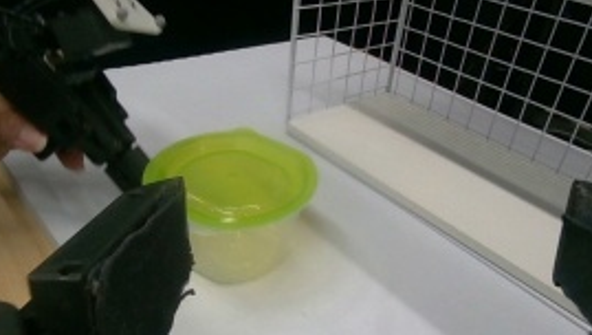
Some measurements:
Question: Of the container at pixel (x=236, y=195) and the surface at (x=212, y=69), which has the smaller depth? Answer in JSON.
Answer: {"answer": "container at pixel (x=236, y=195)"}

Question: From the camera, how far is the surface at (x=500, y=274) (cm)? Answer in JSON.
Answer: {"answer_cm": 33.2}

Question: Farther one, the surface at (x=298, y=316) or the surface at (x=117, y=219)? Answer in JSON.
Answer: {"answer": "surface at (x=298, y=316)"}

